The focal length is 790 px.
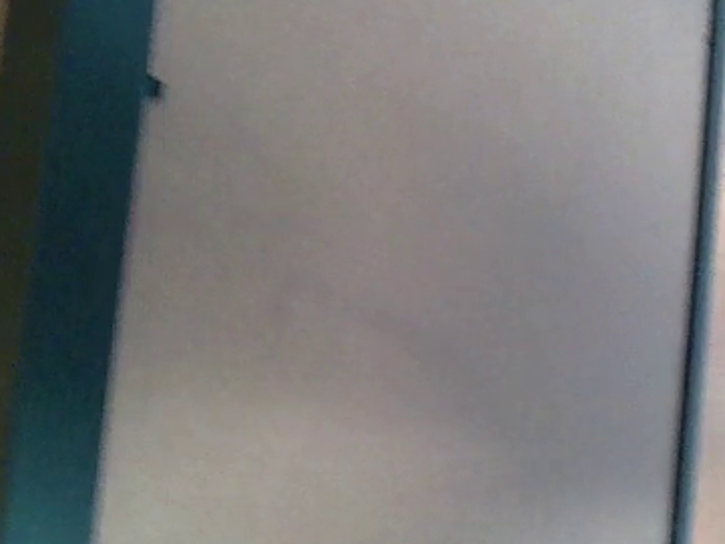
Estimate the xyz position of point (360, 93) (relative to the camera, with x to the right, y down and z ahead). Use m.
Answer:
(0.000, -0.046, 0.209)

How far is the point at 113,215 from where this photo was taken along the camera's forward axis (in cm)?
15.0

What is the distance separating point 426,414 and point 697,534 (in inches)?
12.25

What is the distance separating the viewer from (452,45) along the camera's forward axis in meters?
0.239

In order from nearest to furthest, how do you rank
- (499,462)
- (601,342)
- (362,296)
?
(362,296)
(499,462)
(601,342)

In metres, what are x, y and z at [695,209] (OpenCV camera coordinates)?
(0.165, -0.031, 0.388)

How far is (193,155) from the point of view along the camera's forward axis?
17.0 centimetres

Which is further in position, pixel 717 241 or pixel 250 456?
pixel 717 241

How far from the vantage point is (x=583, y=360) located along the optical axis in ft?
0.994

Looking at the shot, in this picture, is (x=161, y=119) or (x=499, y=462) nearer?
(x=161, y=119)

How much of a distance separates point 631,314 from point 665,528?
11.6 cm

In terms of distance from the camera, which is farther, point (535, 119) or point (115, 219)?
point (535, 119)

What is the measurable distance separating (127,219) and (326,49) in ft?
0.245

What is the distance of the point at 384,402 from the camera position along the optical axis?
215 millimetres

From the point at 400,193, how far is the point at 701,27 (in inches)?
9.94

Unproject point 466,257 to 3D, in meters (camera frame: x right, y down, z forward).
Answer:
(0.032, -0.004, 0.244)

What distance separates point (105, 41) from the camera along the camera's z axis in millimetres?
149

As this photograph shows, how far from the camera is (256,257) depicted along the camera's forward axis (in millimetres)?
182

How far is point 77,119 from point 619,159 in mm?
240

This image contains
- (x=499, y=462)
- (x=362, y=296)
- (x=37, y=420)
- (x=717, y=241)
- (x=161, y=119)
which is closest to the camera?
(x=37, y=420)

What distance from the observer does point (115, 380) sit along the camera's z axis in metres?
0.157

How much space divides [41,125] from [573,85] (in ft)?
0.686

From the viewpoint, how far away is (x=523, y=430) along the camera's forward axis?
0.269 meters
